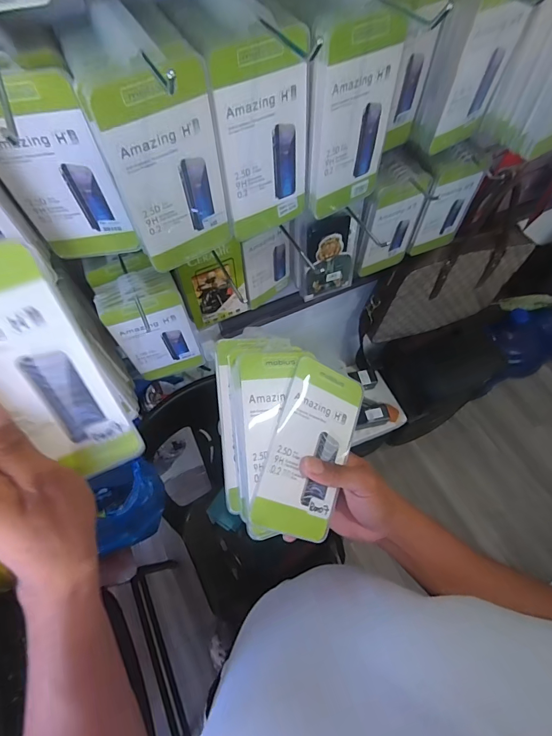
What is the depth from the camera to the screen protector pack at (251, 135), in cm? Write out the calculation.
Edge pixels: (256, 32), (285, 224)
Physical span across the line of sight ≈ 17.7 cm
Span in pixels = √((285 − 256)² + (224 − 32)²) = 194 px
Focal length ≈ 380 px
Depth = focal length × physical span ÷ span in pixels = 380 × 17.7 ÷ 194 = 34.7 cm
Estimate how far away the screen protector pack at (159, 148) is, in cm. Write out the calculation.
Edge pixels: (117, 69), (164, 272)
Physical span across the line of sight ≈ 17.8 cm
Span in pixels = √((164 − 117)² + (272 − 69)²) = 208 px
Depth = focal length × physical span ÷ span in pixels = 380 × 17.8 ÷ 208 = 32.5 cm
